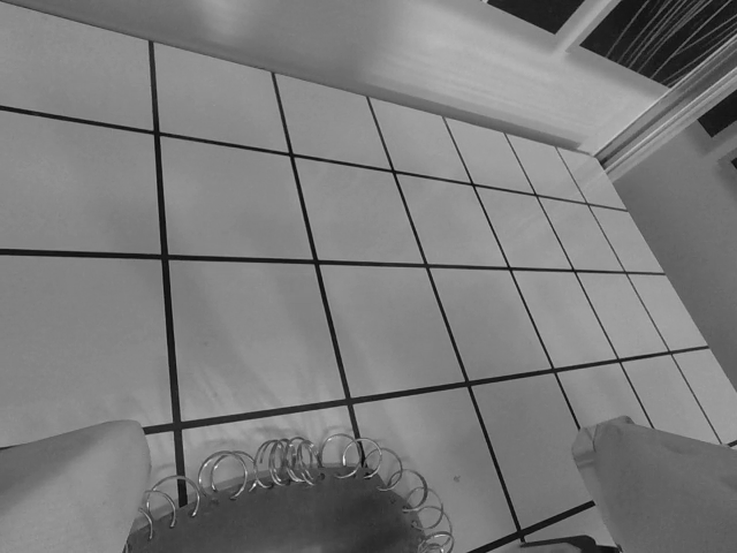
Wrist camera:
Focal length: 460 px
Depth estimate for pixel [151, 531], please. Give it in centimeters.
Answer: 20.2 cm
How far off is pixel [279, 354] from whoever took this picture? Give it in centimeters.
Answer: 27.5 cm
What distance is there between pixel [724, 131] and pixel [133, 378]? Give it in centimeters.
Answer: 74.3 cm
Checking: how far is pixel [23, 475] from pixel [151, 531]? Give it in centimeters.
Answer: 16.1 cm
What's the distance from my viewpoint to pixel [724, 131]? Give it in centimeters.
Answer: 60.0 cm
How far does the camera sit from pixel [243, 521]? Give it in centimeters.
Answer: 22.1 cm
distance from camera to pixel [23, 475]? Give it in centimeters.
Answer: 7.0 cm
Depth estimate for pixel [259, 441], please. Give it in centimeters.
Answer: 24.4 cm
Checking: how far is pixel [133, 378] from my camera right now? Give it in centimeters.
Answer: 23.0 cm
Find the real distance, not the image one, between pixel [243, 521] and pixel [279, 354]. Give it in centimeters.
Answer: 9.1 cm
